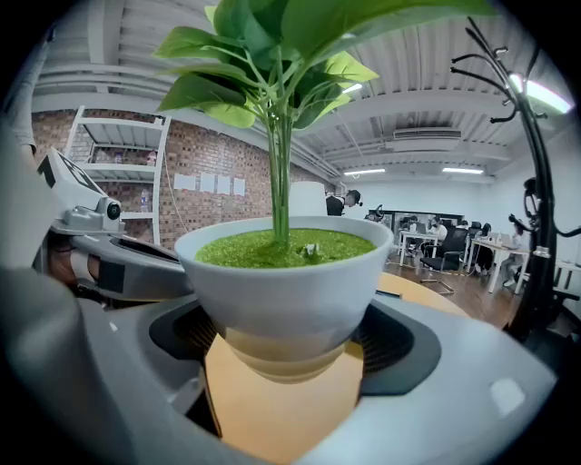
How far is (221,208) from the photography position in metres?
2.137

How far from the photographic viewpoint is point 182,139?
148.6cm

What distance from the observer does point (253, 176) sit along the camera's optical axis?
2.539 meters

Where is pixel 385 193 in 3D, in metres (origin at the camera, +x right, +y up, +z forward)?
(3.379, 1.234, 4.199)

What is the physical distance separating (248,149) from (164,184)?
158.0cm

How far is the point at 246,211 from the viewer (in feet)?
8.237

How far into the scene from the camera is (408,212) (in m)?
3.856

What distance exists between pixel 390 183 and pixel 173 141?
5.779m

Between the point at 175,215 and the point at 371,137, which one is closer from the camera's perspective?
the point at 175,215

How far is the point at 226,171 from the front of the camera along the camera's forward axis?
2.104 m

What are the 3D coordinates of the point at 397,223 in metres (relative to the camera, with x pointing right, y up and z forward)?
(3.867, 0.185, 4.204)

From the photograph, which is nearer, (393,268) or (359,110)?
(359,110)

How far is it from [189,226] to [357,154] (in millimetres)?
3982

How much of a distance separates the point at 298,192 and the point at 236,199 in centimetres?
217.0

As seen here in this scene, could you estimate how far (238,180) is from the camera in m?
2.298

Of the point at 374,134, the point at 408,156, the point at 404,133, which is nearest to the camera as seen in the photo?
the point at 404,133

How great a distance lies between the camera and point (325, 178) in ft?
15.546
